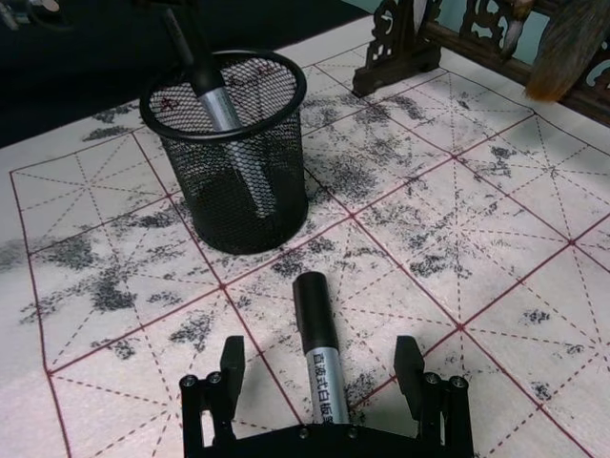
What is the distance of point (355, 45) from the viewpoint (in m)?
0.43

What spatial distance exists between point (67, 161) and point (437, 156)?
1.019ft

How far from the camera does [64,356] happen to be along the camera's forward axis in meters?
0.21

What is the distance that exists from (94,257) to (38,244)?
0.05m

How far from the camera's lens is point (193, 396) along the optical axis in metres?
0.13

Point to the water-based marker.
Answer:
(316, 329)

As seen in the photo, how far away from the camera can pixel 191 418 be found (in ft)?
0.40

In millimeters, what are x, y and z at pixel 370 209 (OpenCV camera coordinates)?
(48, -14, 266)

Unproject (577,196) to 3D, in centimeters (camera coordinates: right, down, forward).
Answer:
(19.4, -2.3, 26.2)

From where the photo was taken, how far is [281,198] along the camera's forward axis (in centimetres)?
22.7

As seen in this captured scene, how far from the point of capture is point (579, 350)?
19.5 cm

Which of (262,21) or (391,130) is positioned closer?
(391,130)

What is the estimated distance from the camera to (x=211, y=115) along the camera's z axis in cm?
21.8

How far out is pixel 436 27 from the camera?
1.015 ft

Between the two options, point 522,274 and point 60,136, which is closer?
point 522,274

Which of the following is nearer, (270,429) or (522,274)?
(270,429)

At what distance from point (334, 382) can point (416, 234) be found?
0.12 m

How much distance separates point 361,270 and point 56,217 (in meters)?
0.23
